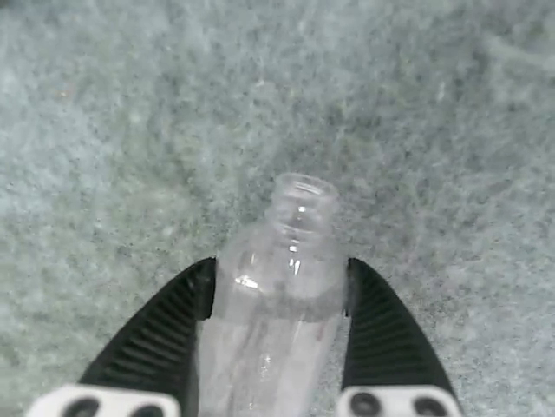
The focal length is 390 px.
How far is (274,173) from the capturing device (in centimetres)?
13.2

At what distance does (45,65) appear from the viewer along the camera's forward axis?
4.77 inches

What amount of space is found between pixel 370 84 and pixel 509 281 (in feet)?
0.28

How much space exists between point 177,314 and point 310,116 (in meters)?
0.07

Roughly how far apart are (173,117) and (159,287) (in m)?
0.06

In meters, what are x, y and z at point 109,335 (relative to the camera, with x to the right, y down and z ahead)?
(-0.067, 0.048, 0.149)

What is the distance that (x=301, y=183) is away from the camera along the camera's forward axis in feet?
0.43

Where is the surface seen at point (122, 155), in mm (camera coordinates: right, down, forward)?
(-54, -18, 130)

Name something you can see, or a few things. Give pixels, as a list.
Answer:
- uncapped bottle [277, 300]

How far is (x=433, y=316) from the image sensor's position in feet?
0.48

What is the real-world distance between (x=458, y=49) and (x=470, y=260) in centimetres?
7.0

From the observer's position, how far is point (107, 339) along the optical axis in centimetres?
15.0

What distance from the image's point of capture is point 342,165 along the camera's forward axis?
131 mm

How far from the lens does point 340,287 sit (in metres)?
0.14

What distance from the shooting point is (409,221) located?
0.446 feet

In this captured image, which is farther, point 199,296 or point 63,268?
point 63,268

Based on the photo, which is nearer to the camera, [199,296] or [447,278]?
[199,296]
